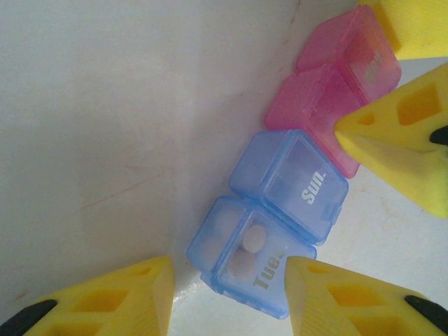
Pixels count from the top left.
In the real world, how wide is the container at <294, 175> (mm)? 26 mm
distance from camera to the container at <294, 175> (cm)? 9.0 cm
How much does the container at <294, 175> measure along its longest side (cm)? 4.1 cm
